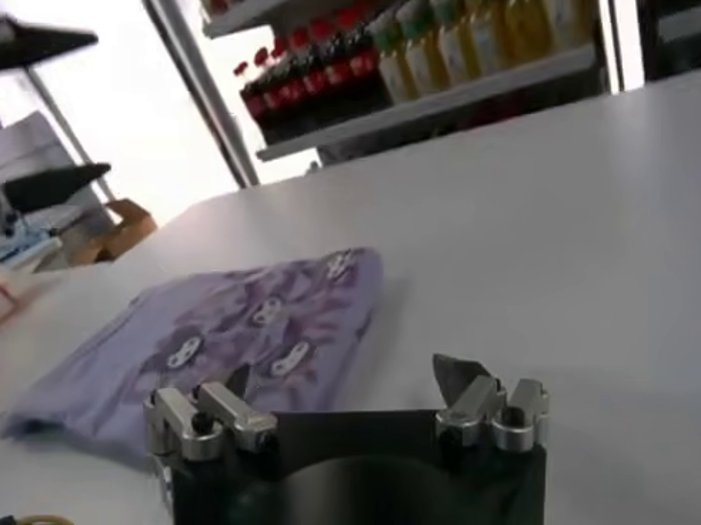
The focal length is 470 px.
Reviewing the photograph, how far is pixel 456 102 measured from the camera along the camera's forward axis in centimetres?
105.4

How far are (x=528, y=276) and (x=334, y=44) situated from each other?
99.5cm

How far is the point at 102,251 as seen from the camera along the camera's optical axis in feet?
8.360

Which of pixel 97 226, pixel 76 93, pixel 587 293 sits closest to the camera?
pixel 587 293

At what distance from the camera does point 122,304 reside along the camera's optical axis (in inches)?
22.30

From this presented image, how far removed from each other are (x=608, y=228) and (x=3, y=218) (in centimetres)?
35.8

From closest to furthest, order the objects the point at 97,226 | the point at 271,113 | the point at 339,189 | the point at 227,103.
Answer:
the point at 339,189, the point at 271,113, the point at 227,103, the point at 97,226

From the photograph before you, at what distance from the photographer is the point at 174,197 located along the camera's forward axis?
2.672 meters

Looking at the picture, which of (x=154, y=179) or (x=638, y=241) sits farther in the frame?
(x=154, y=179)

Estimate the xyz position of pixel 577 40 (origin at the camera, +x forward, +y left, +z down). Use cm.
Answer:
(90.6, -42.5, -41.6)

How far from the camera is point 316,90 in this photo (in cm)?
119.9

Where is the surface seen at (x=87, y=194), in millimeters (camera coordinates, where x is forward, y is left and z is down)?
(2946, 1679, -432)

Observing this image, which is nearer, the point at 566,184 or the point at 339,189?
the point at 566,184

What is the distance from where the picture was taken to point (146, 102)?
2319 millimetres

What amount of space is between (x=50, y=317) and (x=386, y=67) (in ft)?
2.796

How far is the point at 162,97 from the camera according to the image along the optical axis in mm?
2260

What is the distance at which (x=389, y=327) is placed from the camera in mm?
309

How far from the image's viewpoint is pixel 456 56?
1.018 metres

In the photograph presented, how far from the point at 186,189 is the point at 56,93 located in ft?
2.983

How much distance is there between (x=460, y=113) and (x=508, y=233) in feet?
3.246

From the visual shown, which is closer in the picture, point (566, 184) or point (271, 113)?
point (566, 184)

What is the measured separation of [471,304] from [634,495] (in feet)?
0.454

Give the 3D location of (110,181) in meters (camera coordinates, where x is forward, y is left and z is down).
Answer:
(2.846, 1.477, -0.495)
